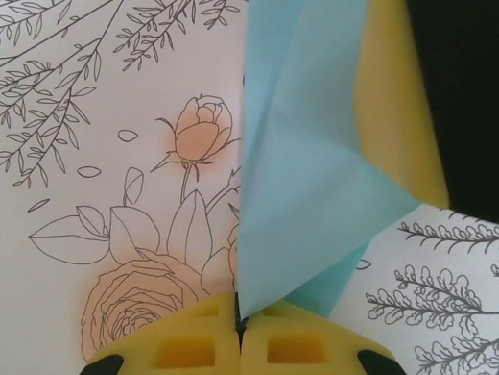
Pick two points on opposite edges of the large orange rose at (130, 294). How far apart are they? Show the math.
True size ≈ 3.5 cm
Endpoints: (81, 321), (187, 265)
Size in pixels = sqrt((187 - 81)^2 + (321 - 265)^2) = 120 px
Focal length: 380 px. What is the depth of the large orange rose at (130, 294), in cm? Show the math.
Distance from the camera = focal length * true size / size in pixels = 380 * 3.5 / 120 = 11.1 cm
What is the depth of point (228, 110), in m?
0.103
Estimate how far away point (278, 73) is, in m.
0.097
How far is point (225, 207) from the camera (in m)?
0.100
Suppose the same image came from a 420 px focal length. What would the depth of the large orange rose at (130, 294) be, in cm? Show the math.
Distance from the camera = focal length * true size / size in pixels = 420 * 3.5 / 120 = 12.2 cm
